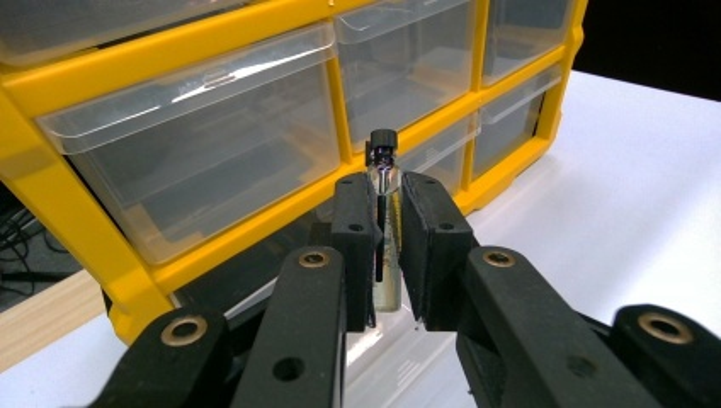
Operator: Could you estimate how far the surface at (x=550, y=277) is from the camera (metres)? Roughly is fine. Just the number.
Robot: 0.28
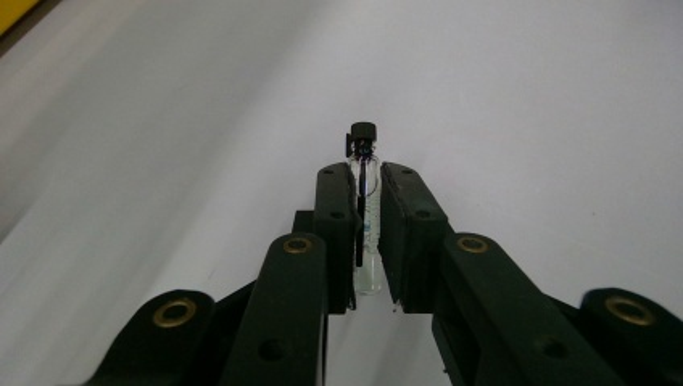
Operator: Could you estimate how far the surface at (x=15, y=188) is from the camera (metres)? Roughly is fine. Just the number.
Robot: 0.14
